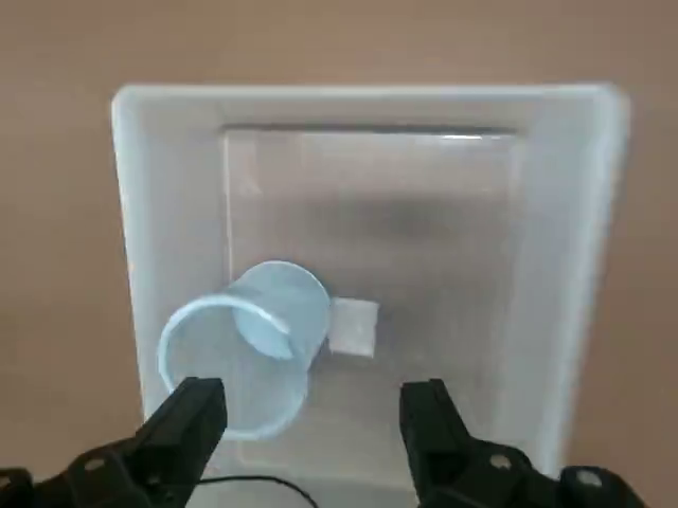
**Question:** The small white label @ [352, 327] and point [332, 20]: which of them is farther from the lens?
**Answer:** small white label @ [352, 327]

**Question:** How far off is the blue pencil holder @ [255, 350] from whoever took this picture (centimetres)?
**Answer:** 34

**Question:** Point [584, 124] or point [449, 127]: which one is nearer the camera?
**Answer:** point [584, 124]

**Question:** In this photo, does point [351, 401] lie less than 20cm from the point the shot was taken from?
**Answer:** No

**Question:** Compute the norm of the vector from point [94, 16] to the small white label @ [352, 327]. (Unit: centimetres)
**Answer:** 30

